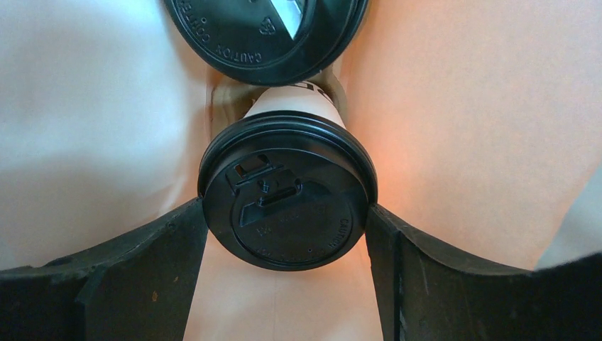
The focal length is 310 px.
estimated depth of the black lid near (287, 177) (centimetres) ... 13.0
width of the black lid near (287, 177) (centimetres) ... 8.3
